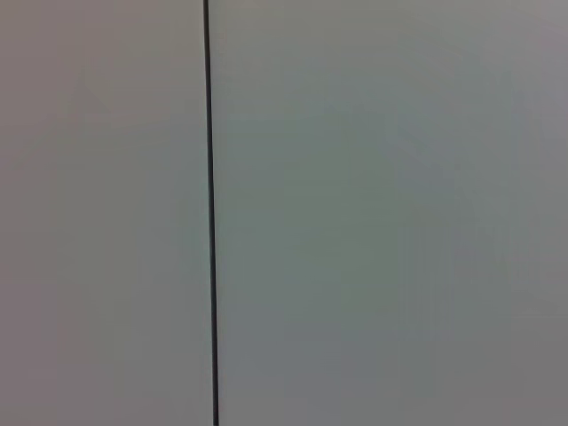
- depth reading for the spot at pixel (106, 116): 0.411 metres.
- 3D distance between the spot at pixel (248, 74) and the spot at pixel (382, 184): 0.134 metres.
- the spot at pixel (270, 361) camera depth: 0.400 metres.
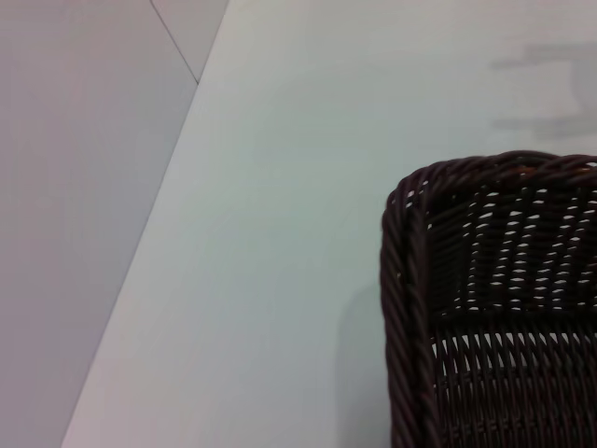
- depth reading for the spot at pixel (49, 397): 0.374 metres.
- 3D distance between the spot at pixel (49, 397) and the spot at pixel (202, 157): 0.237 metres.
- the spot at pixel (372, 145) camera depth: 0.458 metres.
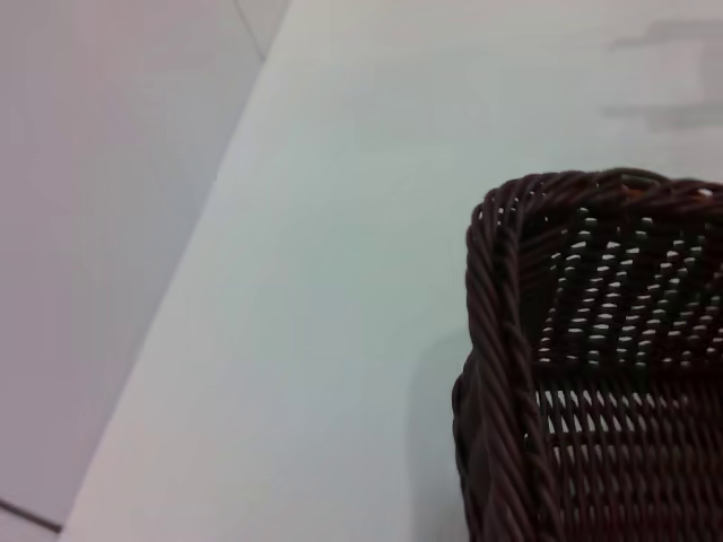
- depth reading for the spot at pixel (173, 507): 0.390 metres.
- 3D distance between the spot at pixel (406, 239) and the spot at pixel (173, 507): 0.212 metres.
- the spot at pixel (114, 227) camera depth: 0.425 metres.
